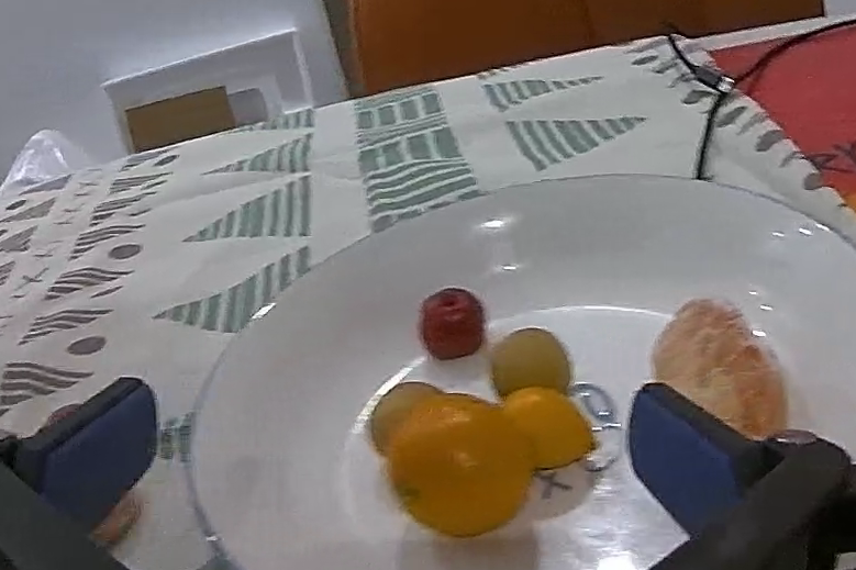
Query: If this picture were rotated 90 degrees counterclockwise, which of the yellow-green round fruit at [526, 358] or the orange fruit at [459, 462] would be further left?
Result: the yellow-green round fruit
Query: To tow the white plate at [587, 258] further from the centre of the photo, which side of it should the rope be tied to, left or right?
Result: right
